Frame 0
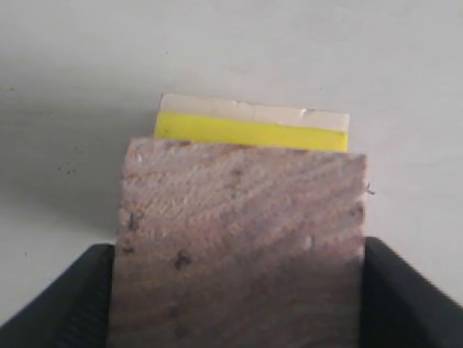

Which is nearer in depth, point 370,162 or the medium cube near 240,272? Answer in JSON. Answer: {"result": "medium cube near 240,272"}
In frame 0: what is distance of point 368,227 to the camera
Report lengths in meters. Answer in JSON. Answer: {"result_m": 0.303}
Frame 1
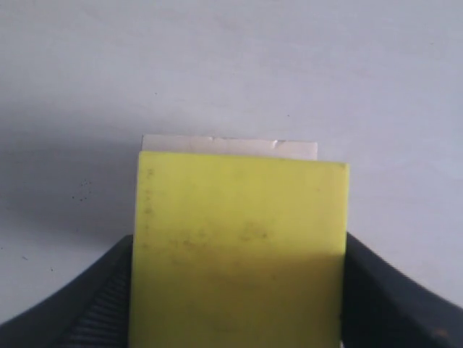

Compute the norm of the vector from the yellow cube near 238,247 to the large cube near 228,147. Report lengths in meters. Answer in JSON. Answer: {"result_m": 0.067}
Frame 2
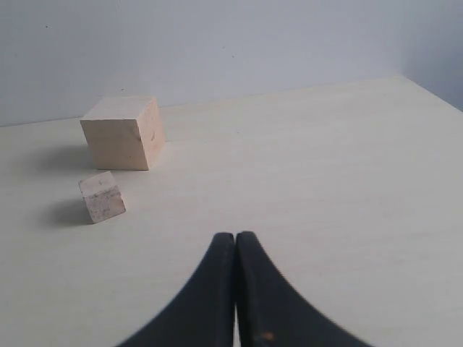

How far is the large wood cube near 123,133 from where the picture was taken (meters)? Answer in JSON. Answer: {"result_m": 0.456}
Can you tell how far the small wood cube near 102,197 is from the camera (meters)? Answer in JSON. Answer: {"result_m": 0.391}
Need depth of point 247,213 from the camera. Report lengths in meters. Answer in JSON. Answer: {"result_m": 0.402}
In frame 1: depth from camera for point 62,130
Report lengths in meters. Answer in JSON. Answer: {"result_m": 0.244}
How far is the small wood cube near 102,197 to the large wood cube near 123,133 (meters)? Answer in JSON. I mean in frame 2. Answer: {"result_m": 0.099}
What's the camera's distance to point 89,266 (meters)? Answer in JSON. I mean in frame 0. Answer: {"result_m": 0.102}
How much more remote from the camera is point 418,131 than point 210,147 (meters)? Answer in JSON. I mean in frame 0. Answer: {"result_m": 0.196}
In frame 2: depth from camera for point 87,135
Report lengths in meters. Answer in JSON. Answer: {"result_m": 0.466}
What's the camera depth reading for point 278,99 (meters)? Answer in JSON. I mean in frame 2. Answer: {"result_m": 0.656}
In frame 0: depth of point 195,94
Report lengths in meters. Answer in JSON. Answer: {"result_m": 0.305}
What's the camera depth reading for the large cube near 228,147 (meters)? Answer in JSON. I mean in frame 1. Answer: {"result_m": 0.161}
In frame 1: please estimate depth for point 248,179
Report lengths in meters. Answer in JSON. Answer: {"result_m": 0.104}
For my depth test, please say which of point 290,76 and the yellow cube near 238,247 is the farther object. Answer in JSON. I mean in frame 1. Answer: {"result": "point 290,76"}
